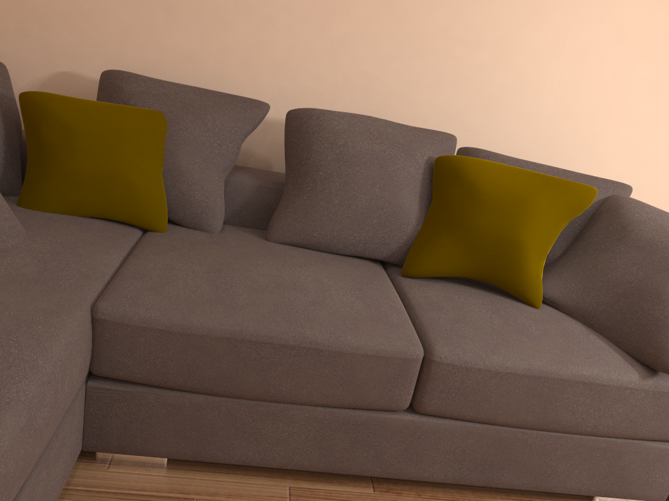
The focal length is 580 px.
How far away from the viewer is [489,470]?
1954 mm

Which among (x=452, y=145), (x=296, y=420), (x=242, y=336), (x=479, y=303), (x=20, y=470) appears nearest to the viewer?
(x=20, y=470)

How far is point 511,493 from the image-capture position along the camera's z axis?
2059 millimetres

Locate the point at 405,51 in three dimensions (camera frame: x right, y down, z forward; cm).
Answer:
(35, -98, 286)

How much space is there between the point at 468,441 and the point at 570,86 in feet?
6.55

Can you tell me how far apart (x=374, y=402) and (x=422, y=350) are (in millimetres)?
221

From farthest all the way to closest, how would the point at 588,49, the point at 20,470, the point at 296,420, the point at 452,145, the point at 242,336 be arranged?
1. the point at 588,49
2. the point at 452,145
3. the point at 296,420
4. the point at 242,336
5. the point at 20,470

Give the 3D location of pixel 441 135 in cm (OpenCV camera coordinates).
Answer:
(48, -52, 259)

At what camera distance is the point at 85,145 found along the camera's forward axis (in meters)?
2.19

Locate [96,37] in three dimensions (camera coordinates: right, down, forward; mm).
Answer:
(-1114, -998, 2711)

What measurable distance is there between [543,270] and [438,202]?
507 millimetres

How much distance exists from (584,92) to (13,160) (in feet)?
8.93

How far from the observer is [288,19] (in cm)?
276

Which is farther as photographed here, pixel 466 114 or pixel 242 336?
pixel 466 114

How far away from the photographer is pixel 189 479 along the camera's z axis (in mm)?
1831

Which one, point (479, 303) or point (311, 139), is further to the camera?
point (311, 139)

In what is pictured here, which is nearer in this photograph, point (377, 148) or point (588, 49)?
point (377, 148)

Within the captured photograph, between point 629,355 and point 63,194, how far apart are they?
6.95 ft

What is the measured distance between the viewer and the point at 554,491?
2014 mm

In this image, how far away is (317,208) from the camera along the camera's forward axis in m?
2.36

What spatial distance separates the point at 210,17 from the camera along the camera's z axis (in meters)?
2.73

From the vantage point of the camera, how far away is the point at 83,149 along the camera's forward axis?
218 cm

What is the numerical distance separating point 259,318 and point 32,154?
1.20 metres
